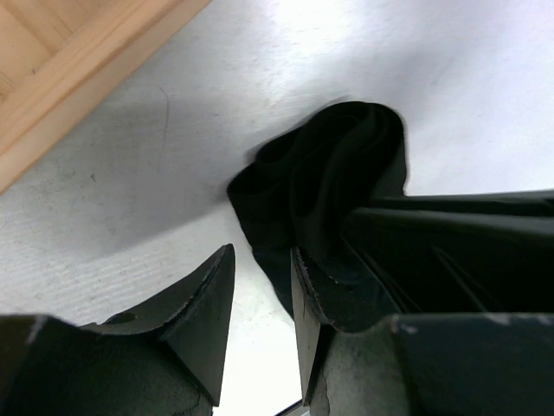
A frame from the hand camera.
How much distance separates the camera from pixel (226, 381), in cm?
Around 24.7 cm.
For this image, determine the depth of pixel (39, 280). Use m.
Somewhere near 0.139 m.
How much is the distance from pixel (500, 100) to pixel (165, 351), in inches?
About 12.1 in, straight-line.
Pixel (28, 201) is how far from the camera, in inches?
Around 4.9 in.
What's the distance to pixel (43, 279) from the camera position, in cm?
Roughly 14.0 cm from the viewpoint.
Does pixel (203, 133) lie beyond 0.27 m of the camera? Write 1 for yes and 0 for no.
0
